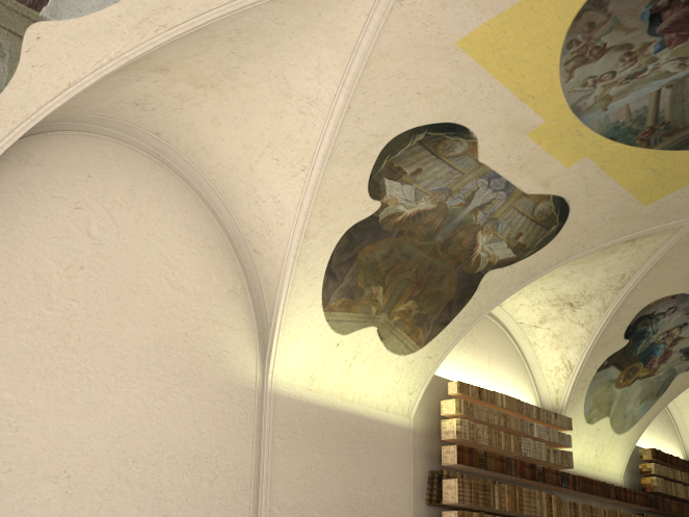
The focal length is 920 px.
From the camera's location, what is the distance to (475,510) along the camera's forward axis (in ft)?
47.1

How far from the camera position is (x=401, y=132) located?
35.4ft

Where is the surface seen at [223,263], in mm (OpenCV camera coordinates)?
(-1497, 65, 11425)

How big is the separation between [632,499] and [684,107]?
9.64 metres

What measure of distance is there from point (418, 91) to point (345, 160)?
46.2 inches

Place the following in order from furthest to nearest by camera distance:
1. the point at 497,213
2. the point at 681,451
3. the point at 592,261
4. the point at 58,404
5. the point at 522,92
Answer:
1. the point at 681,451
2. the point at 592,261
3. the point at 497,213
4. the point at 522,92
5. the point at 58,404

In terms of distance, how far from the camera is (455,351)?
50.5 feet

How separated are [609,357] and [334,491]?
24.3 feet

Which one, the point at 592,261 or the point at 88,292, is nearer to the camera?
the point at 88,292

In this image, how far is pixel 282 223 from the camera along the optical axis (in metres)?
11.2

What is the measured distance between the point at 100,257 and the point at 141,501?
2640mm

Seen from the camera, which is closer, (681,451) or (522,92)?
(522,92)

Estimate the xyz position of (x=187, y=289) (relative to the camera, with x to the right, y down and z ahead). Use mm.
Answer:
(-1851, 368, 10845)

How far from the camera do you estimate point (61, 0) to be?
313 inches

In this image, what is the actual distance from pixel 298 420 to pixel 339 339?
4.10 ft

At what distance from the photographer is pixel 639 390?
741 inches

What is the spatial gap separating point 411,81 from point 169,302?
12.1ft

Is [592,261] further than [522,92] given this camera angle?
Yes

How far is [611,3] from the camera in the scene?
9634 mm

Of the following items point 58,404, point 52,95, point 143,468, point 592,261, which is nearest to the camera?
point 52,95

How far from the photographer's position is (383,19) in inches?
367

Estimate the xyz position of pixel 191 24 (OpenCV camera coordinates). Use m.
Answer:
(-1.43, -2.18, 8.64)

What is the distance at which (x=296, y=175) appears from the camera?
10.8 m
